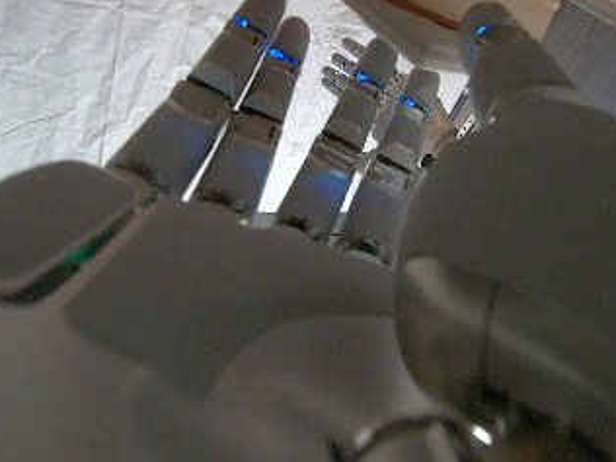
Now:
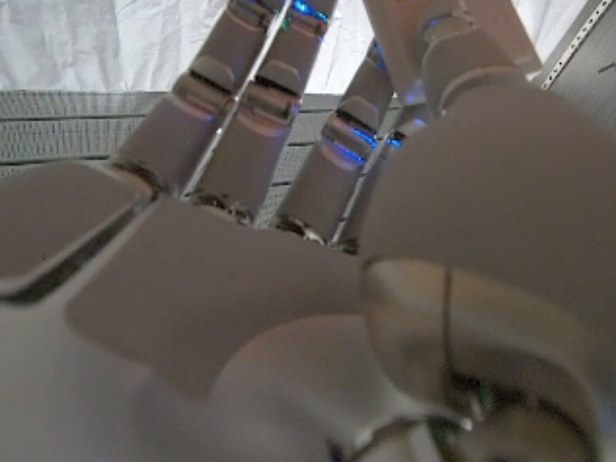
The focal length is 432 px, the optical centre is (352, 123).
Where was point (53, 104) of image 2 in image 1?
out of view
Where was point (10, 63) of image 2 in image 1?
out of view
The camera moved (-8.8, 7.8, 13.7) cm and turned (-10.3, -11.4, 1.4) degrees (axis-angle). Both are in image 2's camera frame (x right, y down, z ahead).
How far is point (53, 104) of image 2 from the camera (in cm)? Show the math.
Match in image 1: out of view, so can't triangulate
Depth ≈ 164.2 cm
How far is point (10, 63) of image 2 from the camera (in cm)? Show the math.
Match in image 1: out of view, so can't triangulate
Depth ≈ 77.0 cm
